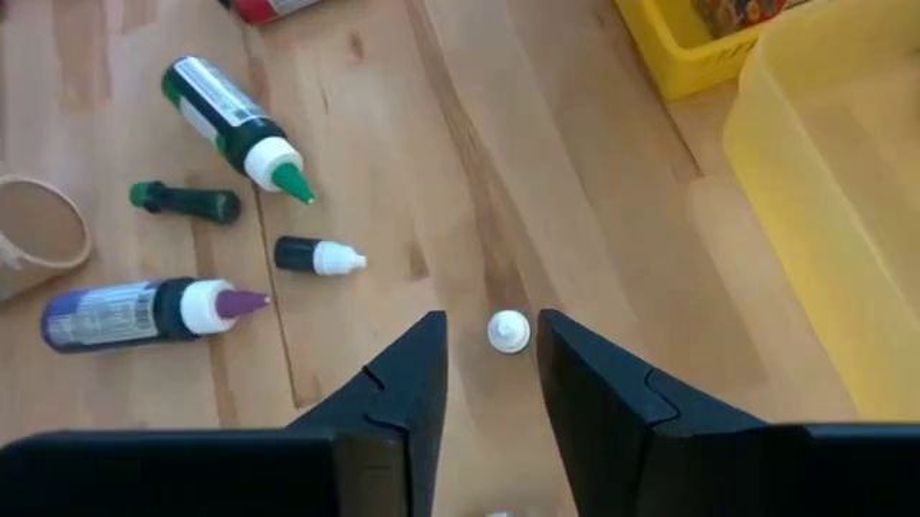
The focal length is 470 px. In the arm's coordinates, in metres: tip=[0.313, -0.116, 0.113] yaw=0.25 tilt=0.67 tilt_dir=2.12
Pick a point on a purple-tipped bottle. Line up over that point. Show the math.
Purple-tipped bottle: at (137, 312)
Spot straight below the gripper: (536, 361)
Error right in the picture ≈ -0.193 m
Error up in the picture ≈ 0.023 m
Picture right, in the arm's axes = (cos(yaw), sin(yaw)) = (cos(0.25), sin(0.25)) = (0.969, 0.247)
Picture up, in the arm's axes = (-sin(yaw), cos(yaw)) = (-0.247, 0.969)
Move = error right × picture right + error up × picture up = -0.193 × (0.969, 0.247) + 0.023 × (-0.247, 0.969) = (-0.193, -0.025) m
New position = tip + move = (0.313, -0.116) + (-0.193, -0.025) = (0.120, -0.141) m
Length of the move = √((-0.193)² + (-0.025)²) = 0.195 m
Lined up to begin with (within 0.02 m)? 0.195 ≥ 0.02, so no
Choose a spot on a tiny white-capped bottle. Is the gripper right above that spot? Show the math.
Tiny white-capped bottle: at (506, 333)
Spot straight below the gripper: (536, 361)
Error right in the picture ≈ -0.013 m
Error up in the picture ≈ 0.011 m
Picture right, in the arm's axes = (cos(yaw), sin(yaw)) = (cos(0.25), sin(0.25)) = (0.969, 0.247)
Picture up, in the arm's axes = (-sin(yaw), cos(yaw)) = (-0.247, 0.969)
Move = error right × picture right + error up × picture up = -0.013 × (0.969, 0.247) + 0.011 × (-0.247, 0.969) = (-0.015, 0.007) m
New position = tip + move = (0.313, -0.116) + (-0.015, 0.007) = (0.298, -0.109) m
Length of the move = √((-0.015)² + 0.007²) = 0.017 m
Lined up (within 0.02 m)? 0.017 < 0.02, so yes
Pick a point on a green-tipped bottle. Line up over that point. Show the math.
Green-tipped bottle: at (236, 122)
Spot straight below the gripper: (536, 361)
Error right in the picture ≈ -0.149 m
Error up in the picture ≈ 0.122 m
Picture right, in the arm's axes = (cos(yaw), sin(yaw)) = (cos(0.25), sin(0.25)) = (0.969, 0.247)
Picture up, in the arm's axes = (-sin(yaw), cos(yaw)) = (-0.247, 0.969)
Move = error right × picture right + error up × picture up = -0.149 × (0.969, 0.247) + 0.122 × (-0.247, 0.969) = (-0.175, 0.081) m
New position = tip + move = (0.313, -0.116) + (-0.175, 0.081) = (0.138, -0.035) m
Length of the move = √((-0.175)² + 0.081²) = 0.193 m
Lined up to begin with (within 0.02 m)? 0.193 ≥ 0.02, so no
